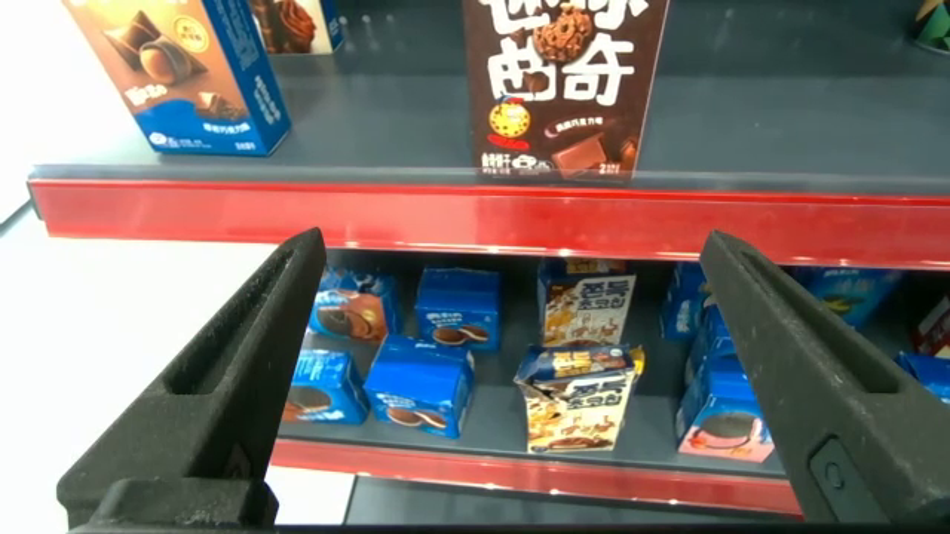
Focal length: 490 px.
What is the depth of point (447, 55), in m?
0.398
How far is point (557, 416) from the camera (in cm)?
50.0
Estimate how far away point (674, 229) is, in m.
0.276
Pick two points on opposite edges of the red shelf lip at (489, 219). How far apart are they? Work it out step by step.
Physical size: about 4.0 cm
Edge pixels: (488, 250), (491, 185)
Size in the image = sqrt((491 - 488)^2 + (250 - 185)^2) = 65 px
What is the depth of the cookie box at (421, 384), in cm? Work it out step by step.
Physical size: about 11.8 cm
Edge pixels: (370, 372), (469, 396)
Size in the image = sqrt((469 - 370)^2 + (396 - 372)^2) = 102 px
Depth = focal length * physical size / size in the image = 490 * 11.8 / 102 = 56.7 cm
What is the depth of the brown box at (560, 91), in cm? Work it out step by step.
Physical size: about 8.7 cm
Edge pixels: (471, 91), (649, 91)
Size in the image = 649 - 471 = 178 px
Depth = focal length * physical size / size in the image = 490 * 8.7 / 178 = 23.9 cm
